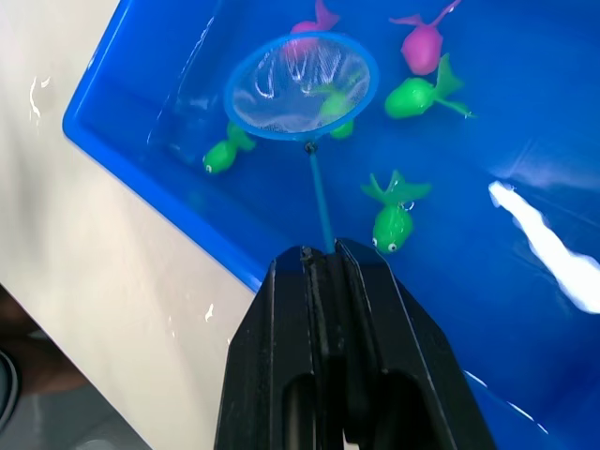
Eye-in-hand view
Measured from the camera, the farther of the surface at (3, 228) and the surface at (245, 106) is the surface at (3, 228).
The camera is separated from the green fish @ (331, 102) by 0.170 m.
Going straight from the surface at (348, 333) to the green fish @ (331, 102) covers 0.130 m.
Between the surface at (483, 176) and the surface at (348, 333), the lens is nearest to the surface at (348, 333).
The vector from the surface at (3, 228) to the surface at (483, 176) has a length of 0.393 m.
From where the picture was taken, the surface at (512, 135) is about 0.161 m away.
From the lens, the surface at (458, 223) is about 0.166 m away.
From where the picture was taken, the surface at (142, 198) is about 0.176 m away.
